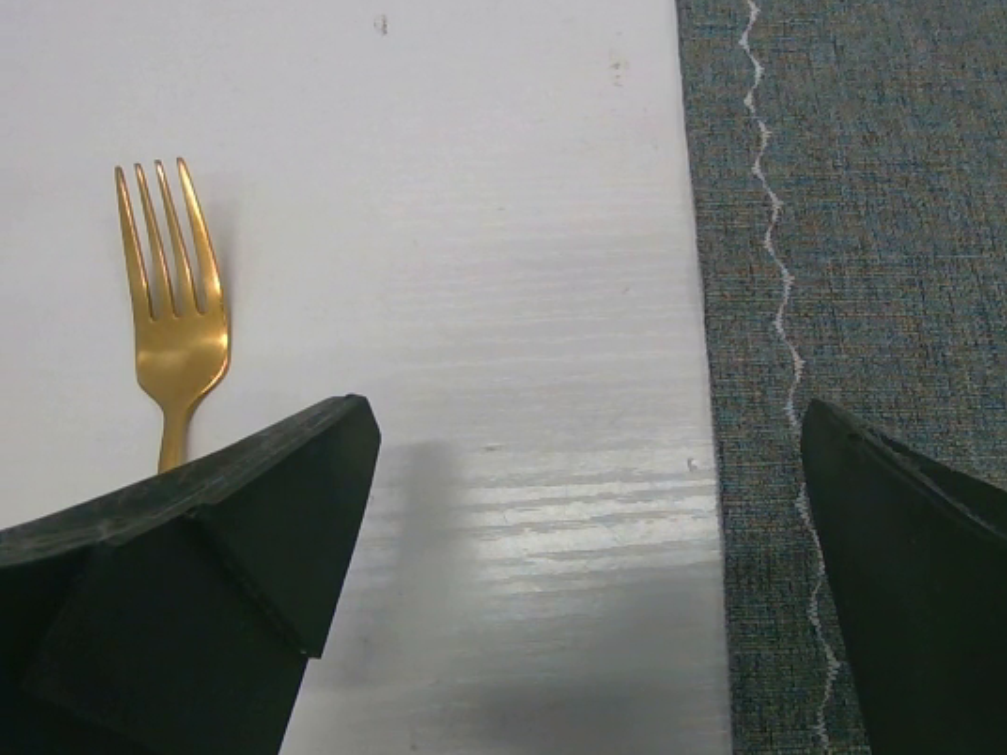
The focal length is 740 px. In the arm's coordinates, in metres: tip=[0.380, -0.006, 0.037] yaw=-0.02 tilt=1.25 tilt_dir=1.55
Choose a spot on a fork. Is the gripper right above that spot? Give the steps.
Fork: pixel (177, 312)
Going straight down, the gripper lands at: (593, 443)
Gap right in the picture: about -0.108 m
Gap up in the picture: about 0.033 m
Picture right, in the arm's axes = (cos(yaw), sin(yaw)) = (cos(-0.02), sin(-0.02)) = (1.000, -0.020)
Picture up, in the arm's axes = (-sin(yaw), cos(yaw)) = (0.020, 1.000)
Move = gap right * picture right + gap up * picture up = -0.108 * (1.000, -0.020) + 0.033 * (0.020, 1.000) = (-0.107, 0.035) m
Target = tip + move = (0.380, -0.006) + (-0.107, 0.035) = (0.273, 0.029) m
Length of the move = sqrt((-0.107)^2 + 0.035^2) = 0.113 m
Lined up (within 0.02 m)? 0.113 >= 0.02, so no
